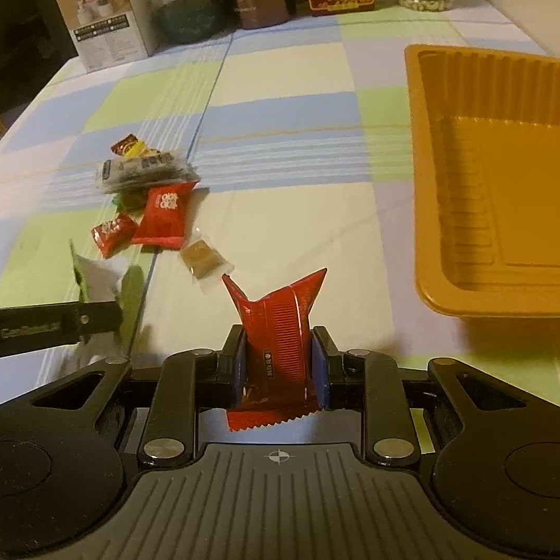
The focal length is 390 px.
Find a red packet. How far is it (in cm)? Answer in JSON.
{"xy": [277, 386], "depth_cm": 12.5}
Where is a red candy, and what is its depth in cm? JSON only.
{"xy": [161, 227], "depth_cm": 30.1}
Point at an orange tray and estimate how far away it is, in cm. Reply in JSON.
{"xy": [554, 206], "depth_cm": 25.3}
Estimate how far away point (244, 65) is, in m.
0.50
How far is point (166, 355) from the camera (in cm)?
24.4
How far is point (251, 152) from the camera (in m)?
0.36
